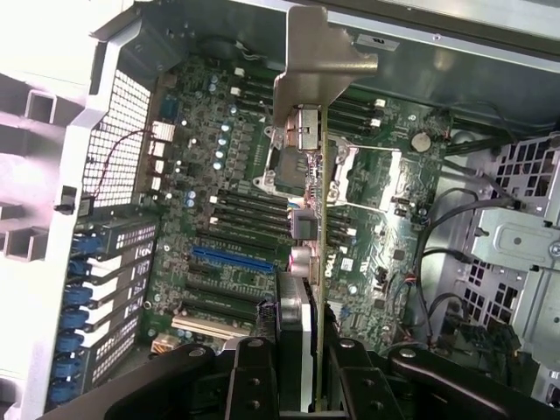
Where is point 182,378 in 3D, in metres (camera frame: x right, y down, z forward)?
(-0.025, 0.043, 0.090)

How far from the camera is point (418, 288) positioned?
36.6 centimetres

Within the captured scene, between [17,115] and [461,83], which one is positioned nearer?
[461,83]

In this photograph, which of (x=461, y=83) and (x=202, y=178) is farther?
(x=202, y=178)

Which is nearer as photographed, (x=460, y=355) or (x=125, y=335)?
(x=460, y=355)

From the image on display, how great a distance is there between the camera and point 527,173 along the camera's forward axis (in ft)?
1.063

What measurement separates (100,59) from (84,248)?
137 mm

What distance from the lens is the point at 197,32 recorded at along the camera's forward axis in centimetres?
30.4

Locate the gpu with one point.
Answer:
(307, 224)

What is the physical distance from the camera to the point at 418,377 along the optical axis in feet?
0.312

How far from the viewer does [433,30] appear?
21.5 cm

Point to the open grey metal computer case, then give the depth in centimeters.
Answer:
(455, 70), 25.7 centimeters

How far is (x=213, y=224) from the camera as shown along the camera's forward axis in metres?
0.377

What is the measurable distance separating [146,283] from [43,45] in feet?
0.976

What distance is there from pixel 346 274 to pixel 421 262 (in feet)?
0.265

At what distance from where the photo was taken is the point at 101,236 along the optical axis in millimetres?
270

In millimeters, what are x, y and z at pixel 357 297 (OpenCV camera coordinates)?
(86, 92, 379)

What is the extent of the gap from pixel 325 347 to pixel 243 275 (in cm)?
27.5

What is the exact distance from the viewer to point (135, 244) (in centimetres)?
32.8
